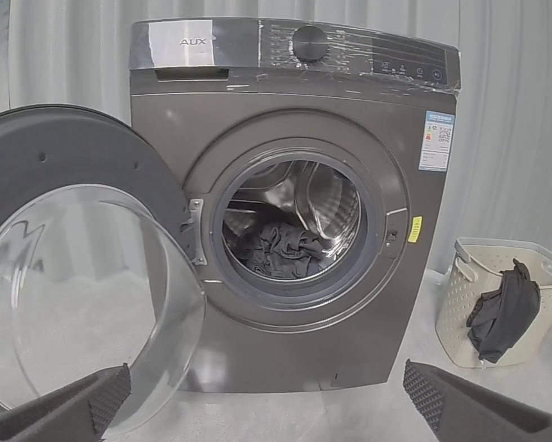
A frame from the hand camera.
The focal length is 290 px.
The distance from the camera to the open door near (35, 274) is 9 inches.
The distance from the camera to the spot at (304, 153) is 20 inches.
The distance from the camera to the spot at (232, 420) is 25 inches.
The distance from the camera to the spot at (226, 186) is 20 inches.
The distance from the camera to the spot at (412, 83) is 18 inches.
